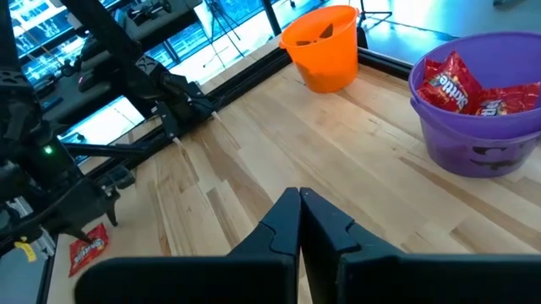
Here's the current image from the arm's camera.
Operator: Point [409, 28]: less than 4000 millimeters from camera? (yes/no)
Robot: Yes.
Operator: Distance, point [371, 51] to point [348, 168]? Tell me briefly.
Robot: Around 294 millimeters.
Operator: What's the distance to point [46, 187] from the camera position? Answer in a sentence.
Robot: That's 400 millimeters.
